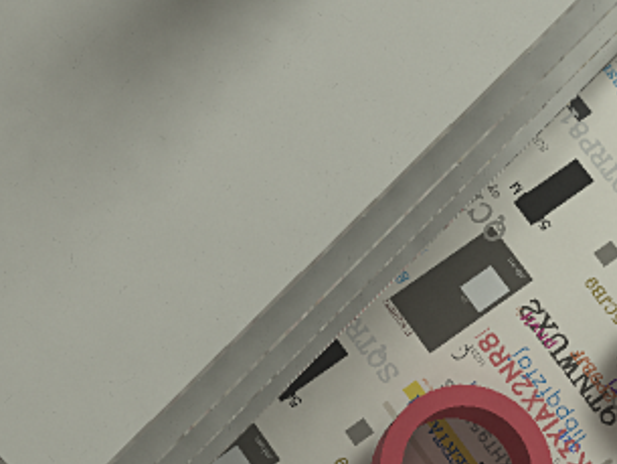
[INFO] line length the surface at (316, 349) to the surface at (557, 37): 31 centimeters
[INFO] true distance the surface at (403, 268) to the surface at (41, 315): 48 centimeters
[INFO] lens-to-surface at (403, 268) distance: 111 centimeters
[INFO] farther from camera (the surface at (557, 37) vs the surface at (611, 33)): the surface at (611, 33)
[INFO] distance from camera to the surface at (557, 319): 112 centimeters
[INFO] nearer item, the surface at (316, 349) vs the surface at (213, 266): the surface at (213, 266)
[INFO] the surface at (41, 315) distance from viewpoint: 66 centimeters
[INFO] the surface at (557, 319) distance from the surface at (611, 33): 20 centimeters
